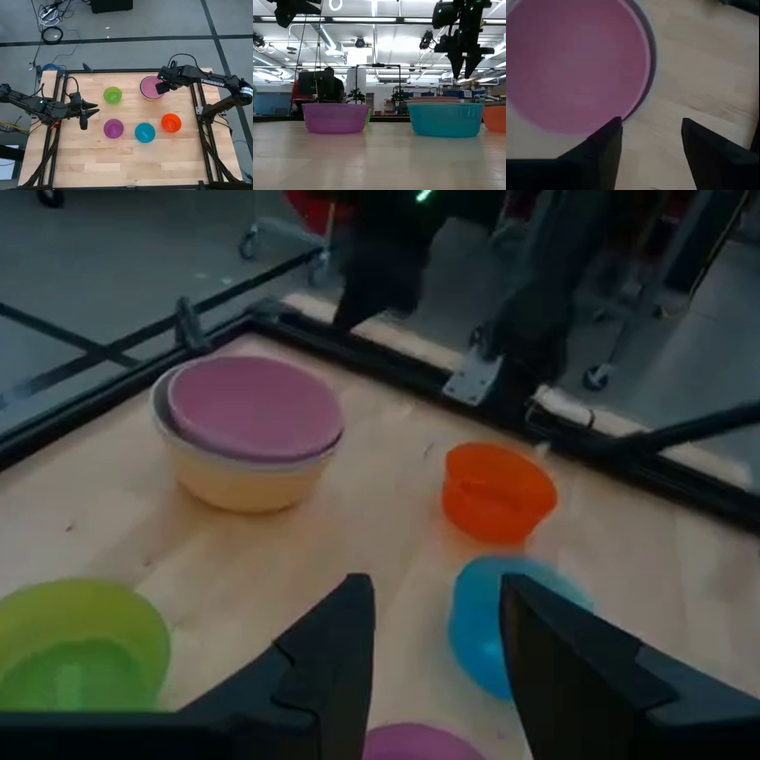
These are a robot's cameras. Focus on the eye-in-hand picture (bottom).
<question>Should the hand be moved left or right to match up with the whitish bowl at (239, 479)?</question>
<answer>left</answer>
<question>What's the approach-axis offset to the whitish bowl at (239, 479) from the fingertips? Give it in inches.</question>
<answer>13.2 inches</answer>
